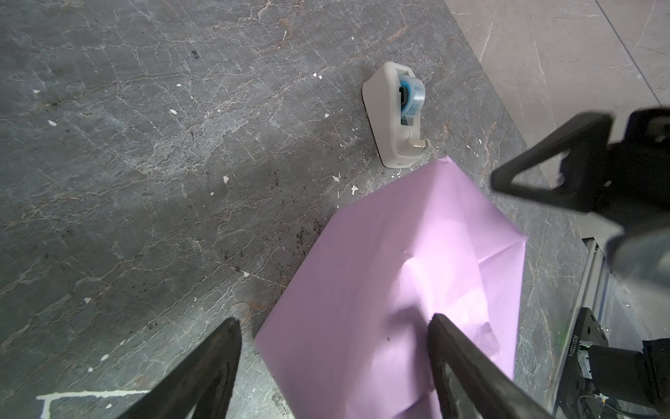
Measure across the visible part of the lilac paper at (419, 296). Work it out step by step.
Actual size: about 15.9 cm
Edges: (273, 376), (526, 238)
Size in pixels = sqrt((526 - 273)^2 + (376 - 238)^2) = 288 px
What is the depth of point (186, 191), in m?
0.19
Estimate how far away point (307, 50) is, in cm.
29.7
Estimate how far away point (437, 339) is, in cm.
8.5
